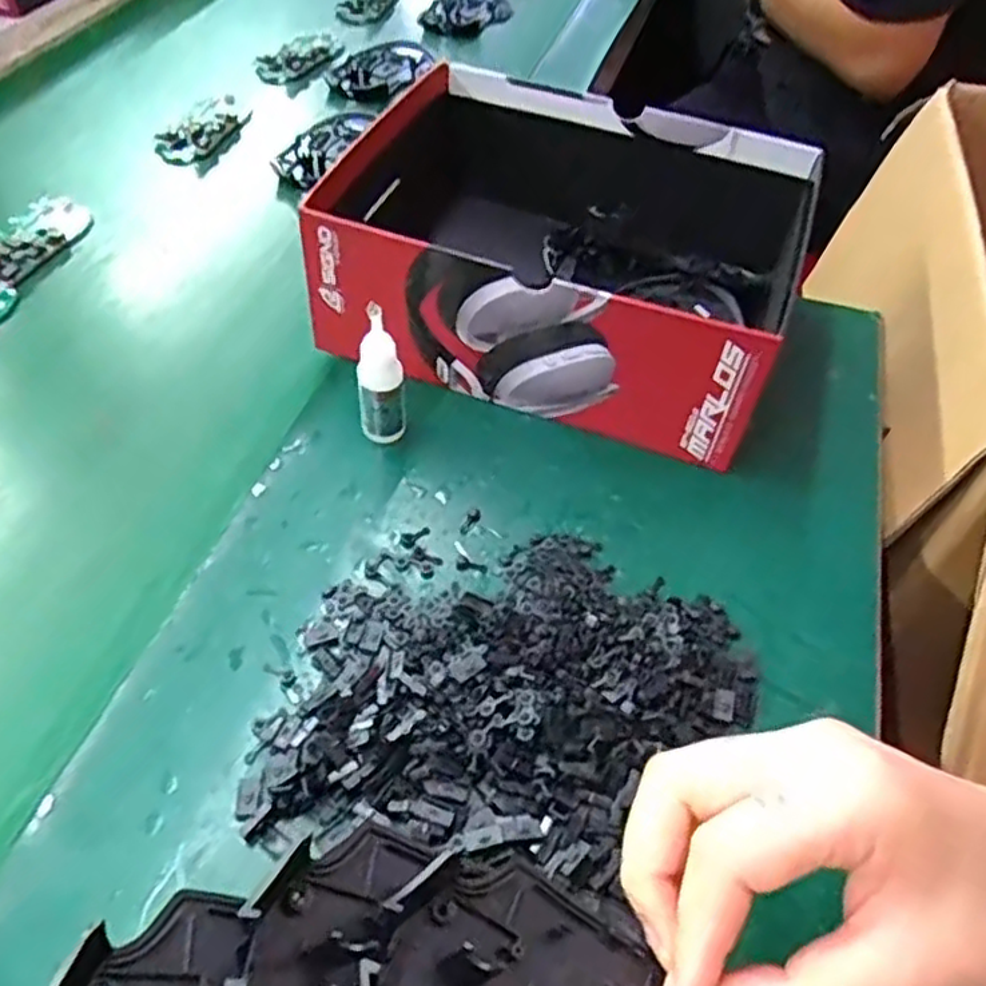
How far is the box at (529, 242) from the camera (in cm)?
47.4
